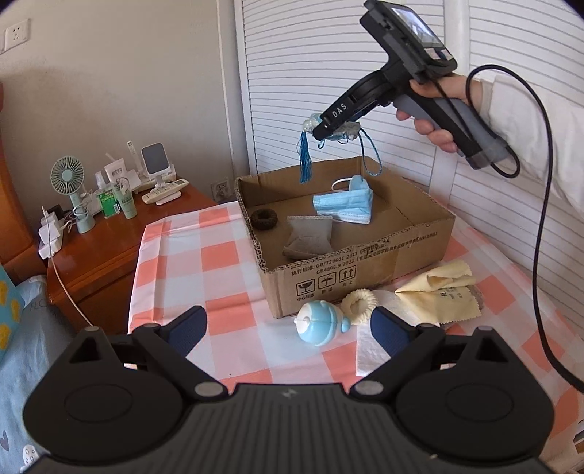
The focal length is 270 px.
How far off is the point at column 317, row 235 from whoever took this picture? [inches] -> 13.8 inches
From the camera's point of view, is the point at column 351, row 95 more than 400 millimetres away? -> no
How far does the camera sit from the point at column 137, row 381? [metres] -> 0.053 metres
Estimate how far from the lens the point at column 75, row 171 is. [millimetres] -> 518 millimetres
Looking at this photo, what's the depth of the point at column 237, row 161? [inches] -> 41.7 inches
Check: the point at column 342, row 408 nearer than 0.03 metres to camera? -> no
